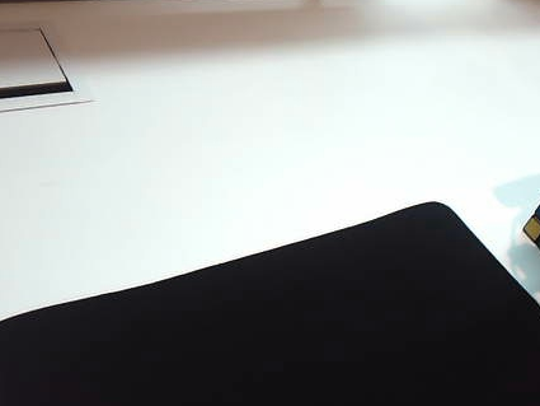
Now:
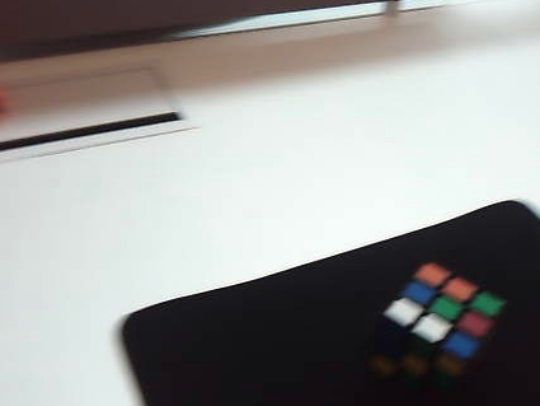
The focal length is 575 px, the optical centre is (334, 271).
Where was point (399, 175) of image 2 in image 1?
[320, 168]
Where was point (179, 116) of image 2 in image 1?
[70, 87]
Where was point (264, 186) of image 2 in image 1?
[170, 174]
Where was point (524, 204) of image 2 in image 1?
[446, 205]
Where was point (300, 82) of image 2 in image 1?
[213, 59]
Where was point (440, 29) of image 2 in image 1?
[361, 16]
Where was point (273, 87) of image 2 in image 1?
[183, 62]
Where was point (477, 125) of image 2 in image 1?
[400, 119]
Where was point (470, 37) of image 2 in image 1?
[394, 26]
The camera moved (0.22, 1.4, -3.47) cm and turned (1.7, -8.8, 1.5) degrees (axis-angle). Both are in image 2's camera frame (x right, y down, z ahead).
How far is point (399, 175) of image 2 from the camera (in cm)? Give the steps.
Same point in image 1: (320, 168)
Lens distortion: small
Corrected for the turn = (320, 168) rotated by (-1.7, 8.8, -1.5) degrees = (406, 184)
Shift in y = 184 - 175 = 9 px, too small to triangulate
Depth ~ 52.8 cm
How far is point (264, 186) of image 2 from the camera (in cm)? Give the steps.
Same point in image 1: (170, 174)
Lens distortion: small
Corrected for the turn = (170, 174) rotated by (-1.7, 8.8, -1.5) degrees = (261, 197)
Shift in y = 197 - 186 = 11 px
Pixels from centre = 197 - 271 = -74 px
Depth = (focal length * move down - pixels from centre * move ahead) / shift = (575 * 1.4 - (-74) * (-3.47)) / 11 = (805 - 256.78) / 11 = 548.22 / 11 = 49.8 cm
